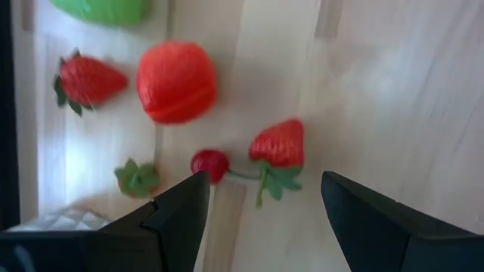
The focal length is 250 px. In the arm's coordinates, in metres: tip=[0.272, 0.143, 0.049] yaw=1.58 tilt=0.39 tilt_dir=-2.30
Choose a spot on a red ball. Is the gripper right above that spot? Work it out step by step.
Red ball: pixel (175, 81)
Where the gripper would land: (274, 171)
Gap right in the image ≈ -0.049 m
Gap up in the image ≈ 0.046 m
Image right, in the arm's axes = (cos(yaw), sin(yaw)) = (cos(1.58), sin(1.58)) = (-0.009, 1.000)
Image up, in the arm's axes = (-sin(yaw), cos(yaw)) = (-1.000, -0.009)
Move = gap right · image right + gap up · image up = -0.049 · (-0.009, 1.000) + 0.046 · (-1.000, -0.009) = (-0.046, -0.049) m
Goal = tip + move = (0.272, 0.143) + (-0.046, -0.049) = (0.226, 0.094) m
Length of the move = √((-0.046)² + (-0.049)²) = 0.067 m
Lined up (within 0.02 m)? 0.067 ≥ 0.02, so no
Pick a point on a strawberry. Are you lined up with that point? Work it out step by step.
Strawberry: pixel (280, 143)
Where the gripper would land: (274, 171)
Gap right in the image ≈ 0.003 m
Gap up in the image ≈ 0.015 m
Image right, in the arm's axes = (cos(yaw), sin(yaw)) = (cos(1.58), sin(1.58)) = (-0.009, 1.000)
Image up, in the arm's axes = (-sin(yaw), cos(yaw)) = (-1.000, -0.009)
Move = gap right · image right + gap up · image up = 0.003 · (-0.009, 1.000) + 0.015 · (-1.000, -0.009) = (-0.015, 0.003) m
Goal = tip + move = (0.272, 0.143) + (-0.015, 0.003) = (0.257, 0.146) m
Length of the move = √((-0.015)² + 0.003²) = 0.015 m
Lined up (within 0.02 m)? 0.015 < 0.02, so yes
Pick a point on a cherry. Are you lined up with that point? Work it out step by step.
Cherry: pixel (209, 164)
Where the gripper would land: (274, 171)
Gap right in the image ≈ -0.040 m
Gap up in the image ≈ 0.000 m
Image right, in the arm's axes = (cos(yaw), sin(yaw)) = (cos(1.58), sin(1.58)) = (-0.009, 1.000)
Image up, in the arm's axes = (-sin(yaw), cos(yaw)) = (-1.000, -0.009)
Move = gap right · image right + gap up · image up = -0.040 · (-0.009, 1.000) + 0.000 · (-1.000, -0.009) = (0.000, -0.040) m
Goal = tip + move = (0.272, 0.143) + (0.000, -0.040) = (0.272, 0.103) m
Length of the move = √(0.000² + (-0.040)²) = 0.040 m
Lined up (within 0.02 m)? 0.040 ≥ 0.02, so no
